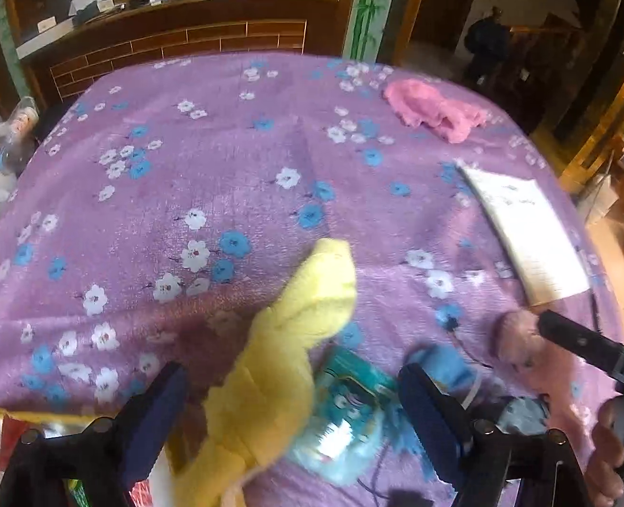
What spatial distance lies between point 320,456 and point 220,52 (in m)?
1.077

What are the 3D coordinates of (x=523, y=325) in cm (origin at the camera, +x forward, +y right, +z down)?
(18.9, 17.6, 5.3)

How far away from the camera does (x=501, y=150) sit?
1.287 feet

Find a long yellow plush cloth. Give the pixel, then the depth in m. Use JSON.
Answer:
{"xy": [283, 369], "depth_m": 0.132}

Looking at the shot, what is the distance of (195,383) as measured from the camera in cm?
15.8

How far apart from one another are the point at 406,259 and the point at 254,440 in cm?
18.2

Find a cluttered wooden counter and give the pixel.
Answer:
(183, 19)

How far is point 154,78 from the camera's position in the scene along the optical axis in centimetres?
36.0

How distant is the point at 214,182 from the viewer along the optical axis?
0.822 ft

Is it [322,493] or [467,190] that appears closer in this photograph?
[322,493]

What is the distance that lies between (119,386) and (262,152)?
24.5 cm

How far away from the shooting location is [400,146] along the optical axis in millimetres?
328

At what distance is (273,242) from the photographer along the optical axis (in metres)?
0.225

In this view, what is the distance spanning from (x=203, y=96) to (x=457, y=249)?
359mm

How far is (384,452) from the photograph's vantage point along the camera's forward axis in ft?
0.498

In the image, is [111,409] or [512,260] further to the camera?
[512,260]

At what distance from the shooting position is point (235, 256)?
21.3cm

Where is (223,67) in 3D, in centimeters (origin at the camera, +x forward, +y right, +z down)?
(38.4, -13.4, -30.4)

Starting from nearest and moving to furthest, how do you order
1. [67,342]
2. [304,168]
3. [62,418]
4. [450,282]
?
[62,418], [67,342], [450,282], [304,168]
